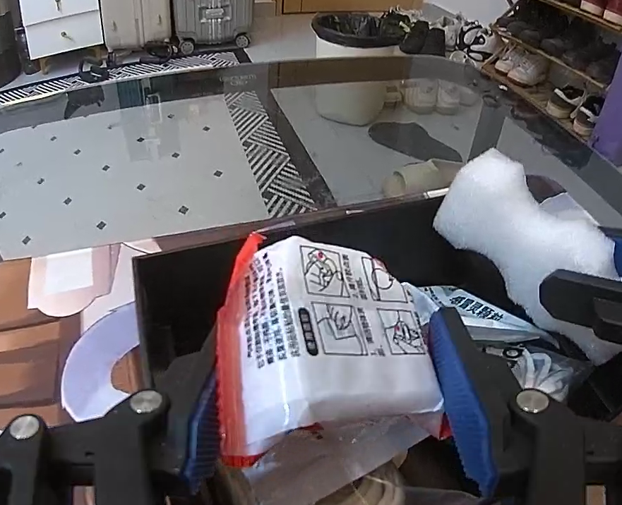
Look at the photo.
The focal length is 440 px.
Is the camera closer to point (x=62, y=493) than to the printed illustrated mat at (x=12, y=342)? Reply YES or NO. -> YES
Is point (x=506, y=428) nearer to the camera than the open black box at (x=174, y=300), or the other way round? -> point (x=506, y=428)
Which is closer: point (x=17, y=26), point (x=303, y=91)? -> point (x=303, y=91)
